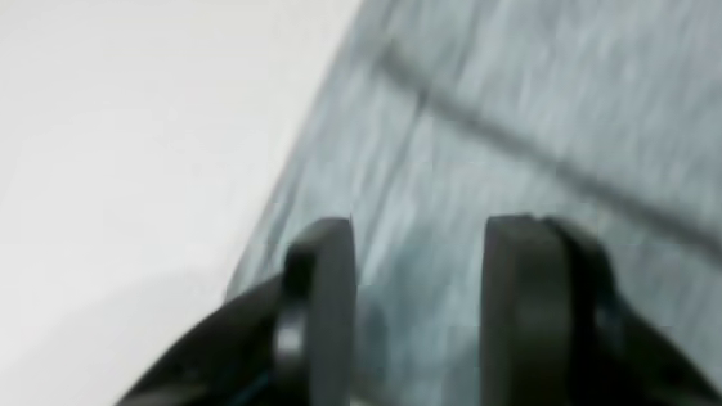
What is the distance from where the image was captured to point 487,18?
0.616 ft

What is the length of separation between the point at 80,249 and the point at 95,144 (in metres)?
0.03

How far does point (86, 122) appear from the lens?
0.557ft

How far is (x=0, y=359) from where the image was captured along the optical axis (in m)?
0.15

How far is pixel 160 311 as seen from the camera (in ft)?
0.52

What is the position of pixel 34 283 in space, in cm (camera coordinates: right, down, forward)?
(-6.9, 1.8, 15.7)

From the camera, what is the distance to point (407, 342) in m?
0.16

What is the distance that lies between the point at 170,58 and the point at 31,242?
0.05 meters

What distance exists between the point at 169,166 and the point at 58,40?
1.48 inches

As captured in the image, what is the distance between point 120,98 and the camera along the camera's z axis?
17.3cm

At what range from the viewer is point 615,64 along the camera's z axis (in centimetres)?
19.1

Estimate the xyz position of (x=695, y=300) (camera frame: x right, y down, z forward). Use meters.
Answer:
(0.091, 0.026, 0.179)

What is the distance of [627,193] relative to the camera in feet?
0.60

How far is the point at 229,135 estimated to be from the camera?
175mm

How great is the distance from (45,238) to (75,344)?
2.4 cm

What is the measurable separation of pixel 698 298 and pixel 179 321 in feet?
0.43

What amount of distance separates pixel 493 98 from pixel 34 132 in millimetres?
107

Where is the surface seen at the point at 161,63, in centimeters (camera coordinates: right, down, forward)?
(-4.6, -3.2, 17.8)
